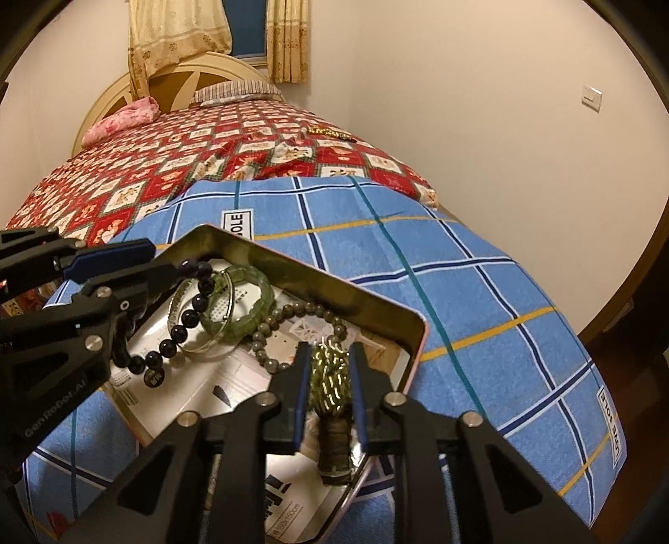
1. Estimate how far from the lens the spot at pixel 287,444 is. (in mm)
64 mm
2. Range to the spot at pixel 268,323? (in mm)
184 mm
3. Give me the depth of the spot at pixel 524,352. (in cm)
16.5 cm
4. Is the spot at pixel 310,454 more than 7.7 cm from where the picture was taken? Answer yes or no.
yes
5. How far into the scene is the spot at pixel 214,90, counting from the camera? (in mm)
1276 mm
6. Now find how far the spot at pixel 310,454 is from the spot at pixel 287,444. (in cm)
8.3 cm
